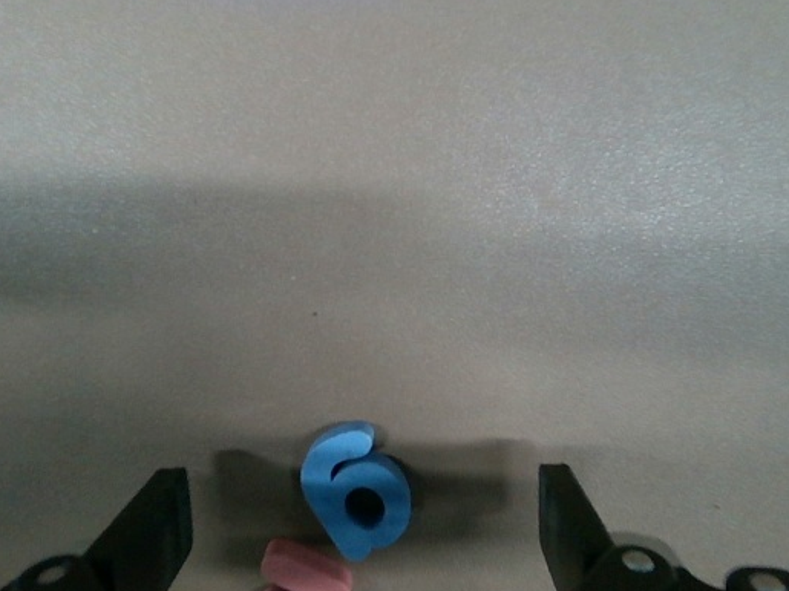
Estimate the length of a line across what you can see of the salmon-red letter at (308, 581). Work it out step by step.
True size: about 2.2 cm
Edges: (265, 581), (351, 581)
Apparent size = 351 - 265 = 86 px
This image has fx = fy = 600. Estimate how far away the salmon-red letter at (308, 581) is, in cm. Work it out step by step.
Depth = focal length * true size / apparent size = 600 * 2.2 / 86 = 15.3 cm
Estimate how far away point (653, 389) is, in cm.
15.9
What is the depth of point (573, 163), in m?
0.15
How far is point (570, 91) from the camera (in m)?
0.15
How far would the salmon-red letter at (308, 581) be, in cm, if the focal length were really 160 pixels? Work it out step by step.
Depth = focal length * true size / apparent size = 160 * 2.2 / 86 = 4.1 cm
